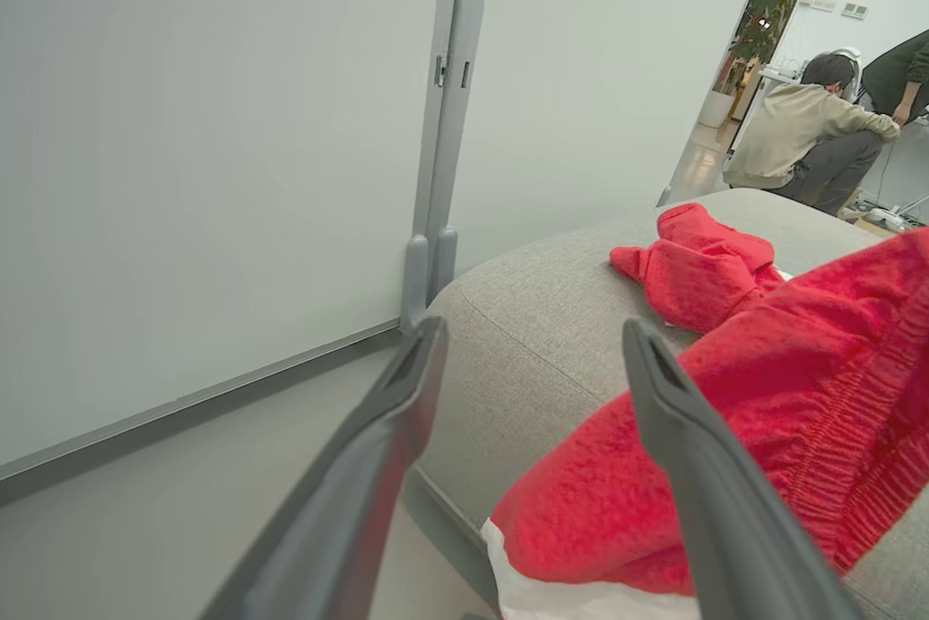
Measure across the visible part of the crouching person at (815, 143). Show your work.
Real size ≈ 54.1 cm
Edge pixels: (762, 101), (861, 179)
Size in the image = sqrt((861 - 762)^2 + (179 - 101)^2) = 126 px
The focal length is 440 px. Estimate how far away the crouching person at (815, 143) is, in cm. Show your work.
Depth = focal length * real size / size in the image = 440 * 54.1 / 126 = 188.9 cm
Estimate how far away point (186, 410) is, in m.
0.600
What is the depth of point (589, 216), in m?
1.118
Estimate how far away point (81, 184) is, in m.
0.359
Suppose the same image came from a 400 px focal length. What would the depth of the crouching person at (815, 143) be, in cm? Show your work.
Depth = focal length * real size / size in the image = 400 * 54.1 / 126 = 171.7 cm
